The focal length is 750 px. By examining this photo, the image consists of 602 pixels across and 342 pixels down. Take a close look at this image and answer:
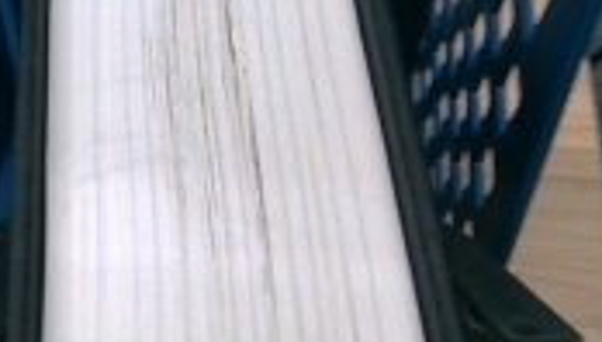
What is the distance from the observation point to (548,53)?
127 mm

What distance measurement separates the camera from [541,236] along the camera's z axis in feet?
1.004

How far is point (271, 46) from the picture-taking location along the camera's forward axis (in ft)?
0.294

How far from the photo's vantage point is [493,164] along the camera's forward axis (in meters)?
0.154

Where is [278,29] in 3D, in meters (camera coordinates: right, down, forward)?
(-0.003, -0.017, 0.091)

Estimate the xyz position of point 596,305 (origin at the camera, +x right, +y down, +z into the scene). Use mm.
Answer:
(104, 49, 293)

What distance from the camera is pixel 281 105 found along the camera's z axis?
0.086 meters

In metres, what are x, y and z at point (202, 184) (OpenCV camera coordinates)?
(-0.010, 0.001, 0.079)

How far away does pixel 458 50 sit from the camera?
190 millimetres

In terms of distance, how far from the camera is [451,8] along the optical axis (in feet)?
0.669

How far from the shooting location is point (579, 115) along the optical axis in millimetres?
333

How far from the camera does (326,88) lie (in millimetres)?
88
